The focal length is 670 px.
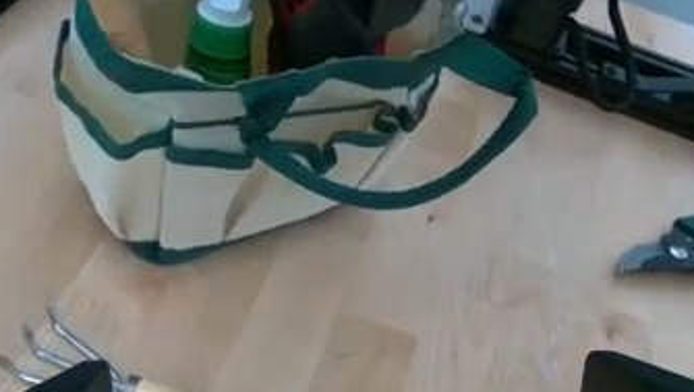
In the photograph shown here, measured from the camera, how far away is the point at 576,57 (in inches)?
22.67

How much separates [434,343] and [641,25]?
433mm

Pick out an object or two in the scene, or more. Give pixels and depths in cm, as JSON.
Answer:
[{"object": "green bottle", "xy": [220, 36], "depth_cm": 33.5}]

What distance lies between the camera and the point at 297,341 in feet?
1.18

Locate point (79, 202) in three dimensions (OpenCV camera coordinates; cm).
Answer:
(-15.7, 0.3, 38.1)

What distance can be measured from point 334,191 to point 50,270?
164 millimetres

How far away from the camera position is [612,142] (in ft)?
1.80

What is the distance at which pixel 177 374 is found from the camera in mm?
329

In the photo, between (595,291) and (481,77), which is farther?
(595,291)

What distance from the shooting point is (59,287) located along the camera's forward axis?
1.123 ft

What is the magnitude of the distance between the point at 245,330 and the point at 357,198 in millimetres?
101

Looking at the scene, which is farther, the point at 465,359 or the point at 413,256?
the point at 413,256

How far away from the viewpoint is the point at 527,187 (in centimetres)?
49.1

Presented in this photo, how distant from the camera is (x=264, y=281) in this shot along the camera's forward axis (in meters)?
0.38

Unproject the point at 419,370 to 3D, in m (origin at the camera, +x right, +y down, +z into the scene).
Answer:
(0.040, 0.097, 0.370)

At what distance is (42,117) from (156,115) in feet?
0.56

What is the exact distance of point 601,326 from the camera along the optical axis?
424mm

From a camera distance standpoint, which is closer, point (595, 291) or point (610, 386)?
point (610, 386)
